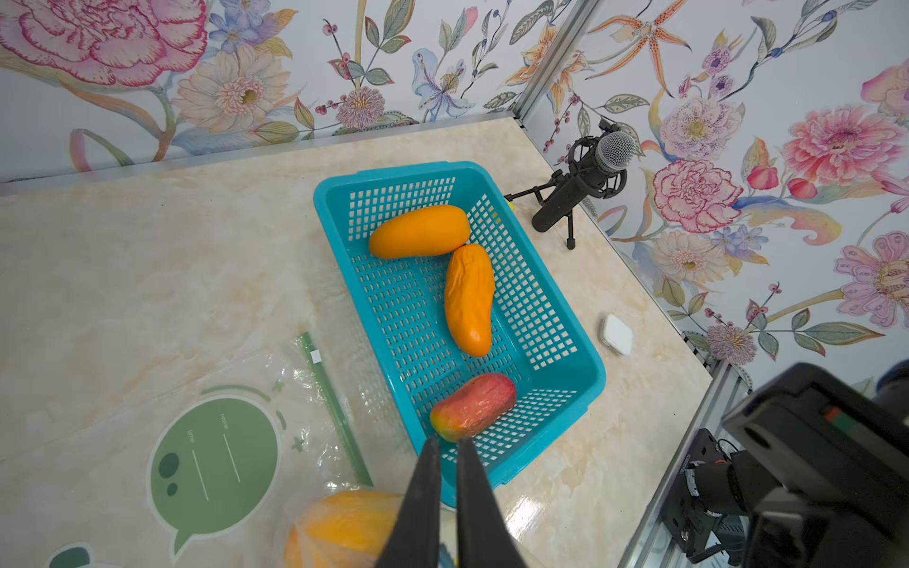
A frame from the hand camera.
Measure the large orange mango @ (427, 231) for me, longest side.
Approx. 5.7 inches.
Find the distance between the large orange mango @ (427, 231) and the camera.
Approx. 16.9 inches.
Any idea how far the large orange mango @ (427, 231) is from the blue basket @ (544, 351)?
Approx. 9.1 inches.
In this picture, how far from the camera is the blue basket?
Approx. 18.0 inches.
